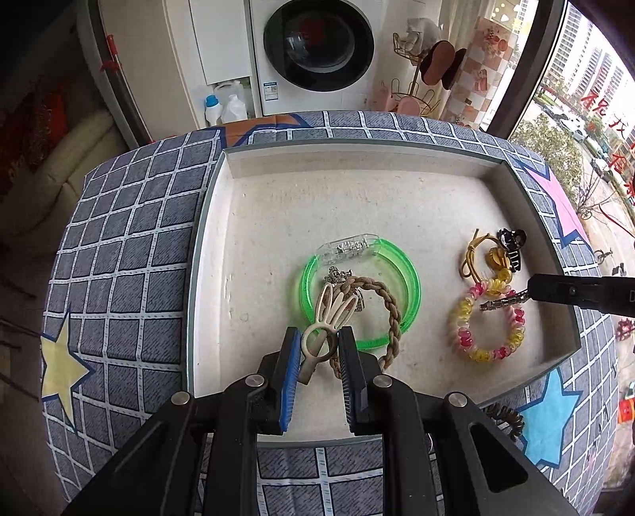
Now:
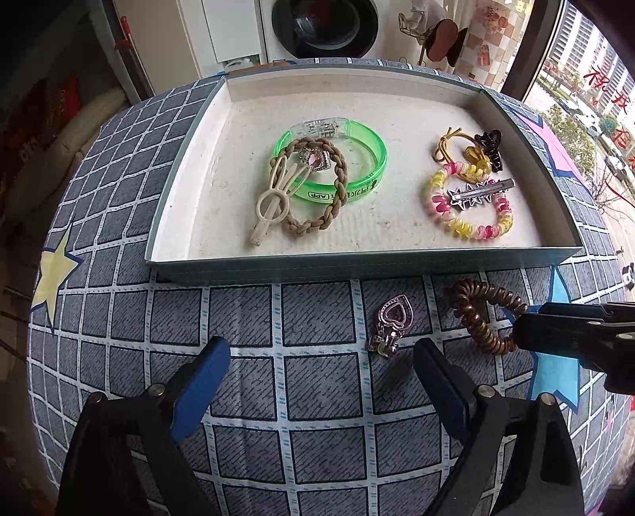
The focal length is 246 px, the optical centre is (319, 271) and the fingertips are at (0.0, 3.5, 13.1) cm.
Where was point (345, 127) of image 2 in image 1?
[374, 246]
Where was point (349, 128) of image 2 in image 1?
[378, 247]
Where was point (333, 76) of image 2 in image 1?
[349, 152]
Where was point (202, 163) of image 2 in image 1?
[215, 283]
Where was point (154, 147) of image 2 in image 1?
[148, 234]
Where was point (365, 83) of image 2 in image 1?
[384, 161]
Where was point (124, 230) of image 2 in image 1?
[138, 352]
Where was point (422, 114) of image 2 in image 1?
[445, 204]
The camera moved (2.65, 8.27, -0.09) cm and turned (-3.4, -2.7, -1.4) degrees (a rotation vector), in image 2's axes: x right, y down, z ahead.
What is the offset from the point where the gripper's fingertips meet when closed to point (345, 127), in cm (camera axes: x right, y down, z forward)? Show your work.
Match in image 1: (374, 246)
Lens distortion: too large to triangulate
Estimated depth ≈ 16.2 cm
Right of the camera ≈ 2.0 cm
Down from the camera ≈ -10.9 cm
From the fingertips = (right, down, depth) - fingertips = (2.0, -10.9, 16.2) - (0.0, 3.5, 13.1) = (2.0, -14.4, 3.1) cm
Would the fingertips close on that exact spot? no
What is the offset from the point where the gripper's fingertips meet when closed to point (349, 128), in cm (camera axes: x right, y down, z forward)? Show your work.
Match in image 1: (378, 247)
Lens distortion: too large to triangulate
Estimated depth ≈ 16.2 cm
Right of the camera ≈ 2.2 cm
Down from the camera ≈ -10.8 cm
From the fingertips = (right, down, depth) - fingertips = (2.2, -10.8, 16.2) - (0.0, 3.5, 13.1) = (2.2, -14.3, 3.1) cm
Would the fingertips close on that exact spot? no
